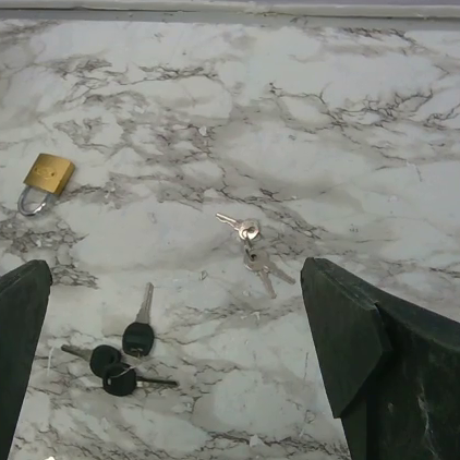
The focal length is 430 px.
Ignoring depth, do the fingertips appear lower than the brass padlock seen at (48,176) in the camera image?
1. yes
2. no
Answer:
1.
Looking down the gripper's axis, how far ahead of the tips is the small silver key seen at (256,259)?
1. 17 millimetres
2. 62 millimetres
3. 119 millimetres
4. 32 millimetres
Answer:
3.
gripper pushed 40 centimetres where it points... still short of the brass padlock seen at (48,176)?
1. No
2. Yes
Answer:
1.
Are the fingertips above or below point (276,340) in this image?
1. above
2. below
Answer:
1.
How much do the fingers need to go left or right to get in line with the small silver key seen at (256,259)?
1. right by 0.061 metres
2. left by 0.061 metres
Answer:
1.
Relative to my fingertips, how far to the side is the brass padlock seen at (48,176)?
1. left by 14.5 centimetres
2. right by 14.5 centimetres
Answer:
1.
